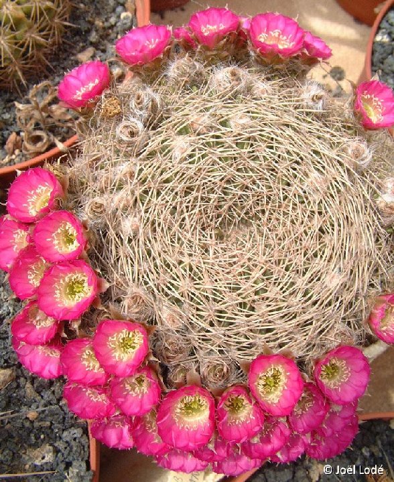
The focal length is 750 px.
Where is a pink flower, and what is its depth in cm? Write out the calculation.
Location: (186, 418)
Edge pixels: (177, 448), (196, 386)
Size in pixels = √((196 − 177)² + (448 − 386)²) = 65 px
Actual size ≈ 2.8 cm
Distance = focal length × actual size / size in pixels = 750 × 2.8 / 65 = 32.3 cm
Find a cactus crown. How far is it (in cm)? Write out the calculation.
Location: (234, 211)
Edge pixels: (129, 79), (336, 342)
Size in pixels = √((336 − 129)² + (342 − 79)²) = 335 px
Actual size ≈ 15.2 cm
Distance = focal length × actual size / size in pixels = 750 × 15.2 / 335 = 34.0 cm
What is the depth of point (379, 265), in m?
0.354
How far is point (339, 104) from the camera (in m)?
0.371
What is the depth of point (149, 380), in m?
0.323
